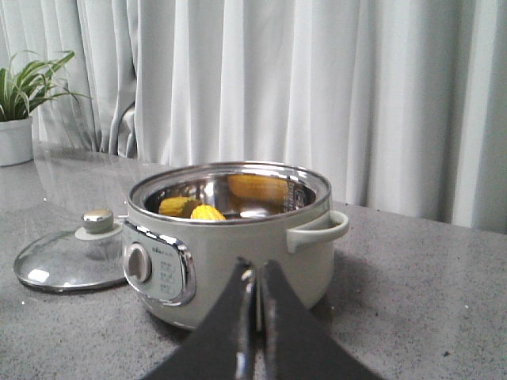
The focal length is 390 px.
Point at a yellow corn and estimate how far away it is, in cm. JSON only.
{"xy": [199, 210], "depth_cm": 49.8}
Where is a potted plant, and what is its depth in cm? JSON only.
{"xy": [20, 104], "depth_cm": 118.5}
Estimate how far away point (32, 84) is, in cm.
121.8
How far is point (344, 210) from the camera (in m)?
0.760
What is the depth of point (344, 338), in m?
0.402
